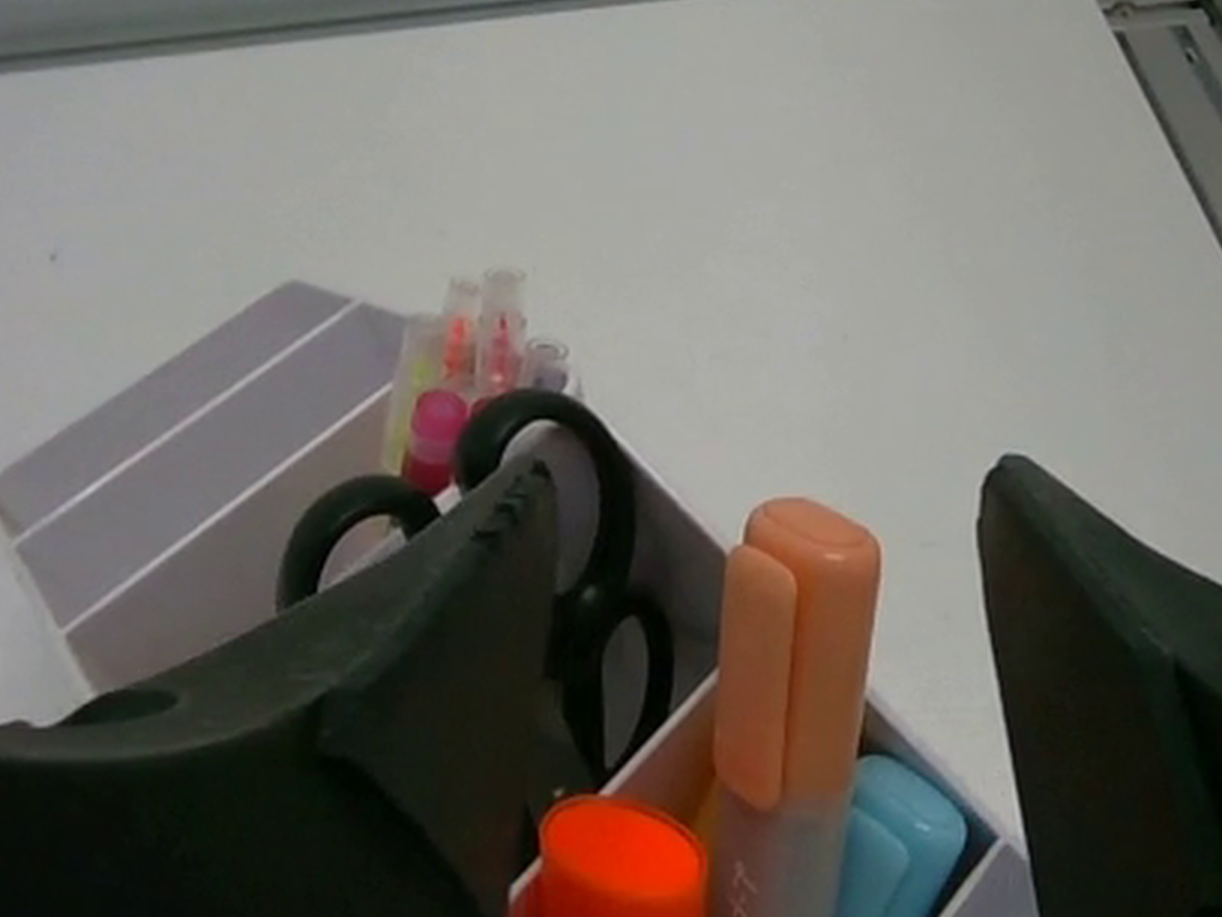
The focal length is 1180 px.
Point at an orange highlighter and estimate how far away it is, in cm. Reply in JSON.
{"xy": [804, 573], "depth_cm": 16.7}
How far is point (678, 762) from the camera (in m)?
0.193
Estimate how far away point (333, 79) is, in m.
0.511
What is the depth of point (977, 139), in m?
0.459
